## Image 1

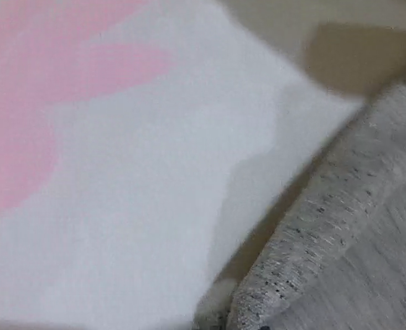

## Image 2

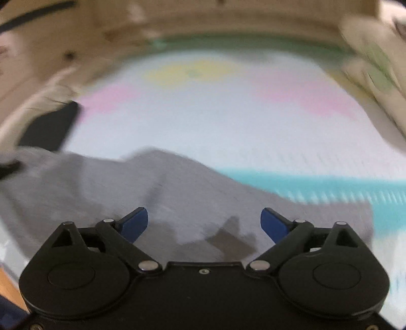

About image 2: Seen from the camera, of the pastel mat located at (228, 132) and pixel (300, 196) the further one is the pastel mat located at (228, 132).
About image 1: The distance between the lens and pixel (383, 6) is 0.248 m.
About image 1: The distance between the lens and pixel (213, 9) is 0.252 m.
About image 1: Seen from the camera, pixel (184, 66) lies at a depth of 0.227 m.
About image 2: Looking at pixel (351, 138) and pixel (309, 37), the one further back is pixel (309, 37).
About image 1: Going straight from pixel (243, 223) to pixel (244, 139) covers 0.044 m.
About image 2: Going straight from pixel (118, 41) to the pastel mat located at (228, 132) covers 1.295 m.
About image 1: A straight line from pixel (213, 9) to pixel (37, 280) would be 0.186 m long.
